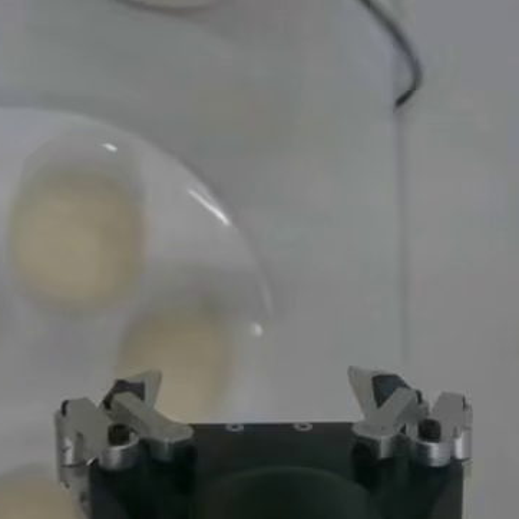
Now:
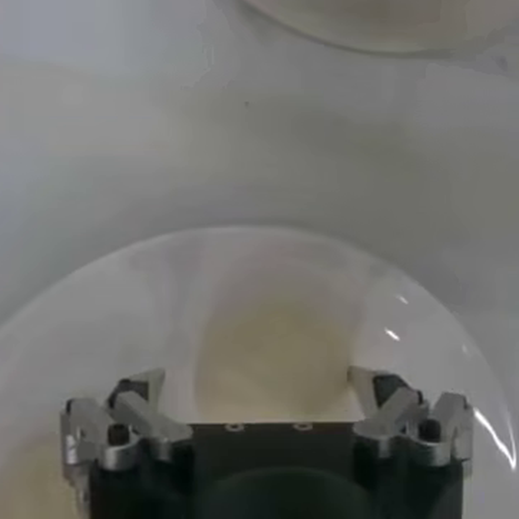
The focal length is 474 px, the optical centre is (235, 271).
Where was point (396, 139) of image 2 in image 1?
[160, 66]
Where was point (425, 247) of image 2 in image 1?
[188, 148]
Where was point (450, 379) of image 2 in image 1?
[217, 244]
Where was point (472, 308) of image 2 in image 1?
[227, 195]
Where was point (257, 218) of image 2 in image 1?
[52, 114]
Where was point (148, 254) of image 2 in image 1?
out of view
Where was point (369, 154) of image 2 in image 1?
[140, 74]
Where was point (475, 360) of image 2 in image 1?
[232, 230]
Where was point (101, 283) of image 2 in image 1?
out of view
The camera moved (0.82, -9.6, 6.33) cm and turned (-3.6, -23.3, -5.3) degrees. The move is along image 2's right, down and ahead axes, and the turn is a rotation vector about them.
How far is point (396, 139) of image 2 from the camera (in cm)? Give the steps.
Match in image 1: (160, 66)
Lens distortion: small
With the camera's turn undone = (160, 66) rotated by (3.6, 23.3, 5.3) degrees = (379, 26)
Parallax in y = 26 − 139 = -113 px
Pixels from centre = 26 − 271 = -245 px
Depth = (focal length × move down − pixels from centre × move ahead) / parallax = (474 × (-9.6) − (-245) × 6.33) / (-113) = (-4550.4 − (-1550.85)) / (-113) = -2999.55 / (-113) = 26.5 cm
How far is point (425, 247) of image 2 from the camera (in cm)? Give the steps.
Match in image 1: (188, 148)
Lens distortion: small
With the camera's turn undone = (188, 148) rotated by (3.6, 23.3, 5.3) degrees = (401, 114)
Parallax in y = 114 − 247 = -133 px
Pixels from centre = 114 − 271 = -157 px
Depth = (focal length × move down − pixels from centre × move ahead) / parallax = (474 × (-9.6) − (-157) × 6.33) / (-133) = (-4550.4 − (-993.81)) / (-133) = -3556.59 / (-133) = 26.7 cm
